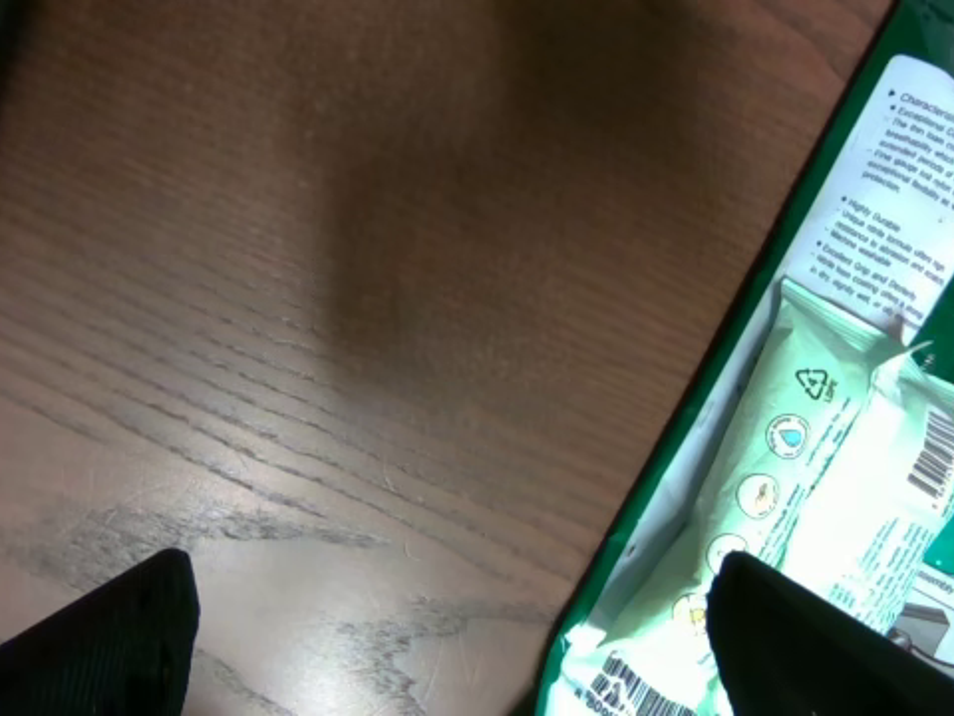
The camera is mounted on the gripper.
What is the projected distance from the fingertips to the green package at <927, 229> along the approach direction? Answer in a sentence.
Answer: In the gripper's forward direction, the gap from the tips to the green package at <927, 229> measures 12.3 cm.
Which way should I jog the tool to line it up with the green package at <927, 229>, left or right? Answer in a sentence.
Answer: To center on the green package at <927, 229>, the arm must translate right.
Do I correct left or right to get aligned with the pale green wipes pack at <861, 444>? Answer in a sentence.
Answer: Compared with the jaws, the pale green wipes pack at <861, 444> is off to the right.
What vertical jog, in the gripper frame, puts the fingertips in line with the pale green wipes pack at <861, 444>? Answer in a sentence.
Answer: The gripper's vertical error to the pale green wipes pack at <861, 444>, expressed in its own frame, is 3.0 cm down.
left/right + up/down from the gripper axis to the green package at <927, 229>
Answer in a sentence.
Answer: The sideways and vertical offset from the gripper's axis to the green package at <927, 229> is 14.7 cm right and 2.2 cm up.
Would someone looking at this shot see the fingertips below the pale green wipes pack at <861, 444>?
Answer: Yes.
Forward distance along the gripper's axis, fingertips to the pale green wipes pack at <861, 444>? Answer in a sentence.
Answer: The approach-axis offset between the TCP and the pale green wipes pack at <861, 444> is 8.4 cm.
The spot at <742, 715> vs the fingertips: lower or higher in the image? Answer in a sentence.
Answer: The spot at <742, 715> is lower in the image.
